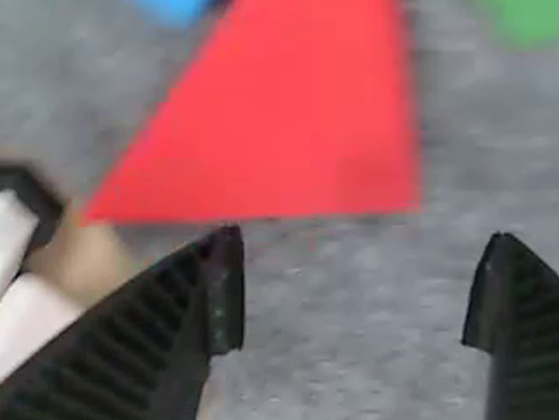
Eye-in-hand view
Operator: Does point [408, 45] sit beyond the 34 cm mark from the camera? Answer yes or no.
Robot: No.
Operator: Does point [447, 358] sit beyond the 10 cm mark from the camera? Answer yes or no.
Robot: Yes.
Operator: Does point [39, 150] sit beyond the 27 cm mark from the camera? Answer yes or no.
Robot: No.
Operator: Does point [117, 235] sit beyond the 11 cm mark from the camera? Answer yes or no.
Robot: Yes.
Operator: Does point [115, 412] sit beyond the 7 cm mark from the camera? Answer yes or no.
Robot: Yes.
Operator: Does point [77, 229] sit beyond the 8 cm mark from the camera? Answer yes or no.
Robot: Yes.
